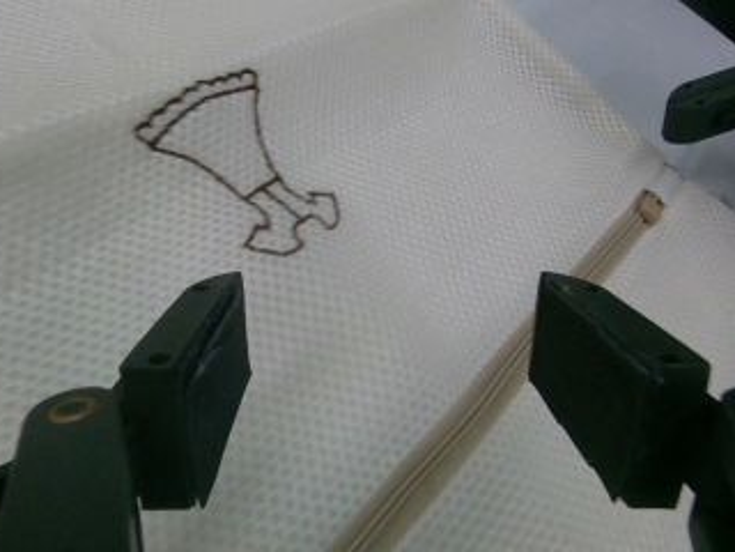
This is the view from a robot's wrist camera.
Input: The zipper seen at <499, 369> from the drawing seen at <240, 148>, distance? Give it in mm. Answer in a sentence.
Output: The vector from the zipper seen at <499, 369> to the drawing seen at <240, 148> has a length of 135 mm.
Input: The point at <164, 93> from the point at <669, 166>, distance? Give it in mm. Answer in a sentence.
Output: The vector from the point at <164, 93> to the point at <669, 166> has a length of 264 mm.
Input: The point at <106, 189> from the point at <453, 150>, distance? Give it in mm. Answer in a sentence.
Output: The vector from the point at <106, 189> to the point at <453, 150> has a length of 153 mm.
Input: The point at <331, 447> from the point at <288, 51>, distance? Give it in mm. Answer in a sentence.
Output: The vector from the point at <331, 447> to the point at <288, 51> has a length of 173 mm.
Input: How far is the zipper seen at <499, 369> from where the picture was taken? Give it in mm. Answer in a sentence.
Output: Seen from the camera, the zipper seen at <499, 369> lies at a depth of 198 mm.
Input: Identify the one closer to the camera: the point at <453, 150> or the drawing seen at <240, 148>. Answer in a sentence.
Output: Of the point at <453, 150> and the drawing seen at <240, 148>, the lower depth value goes to the drawing seen at <240, 148>.
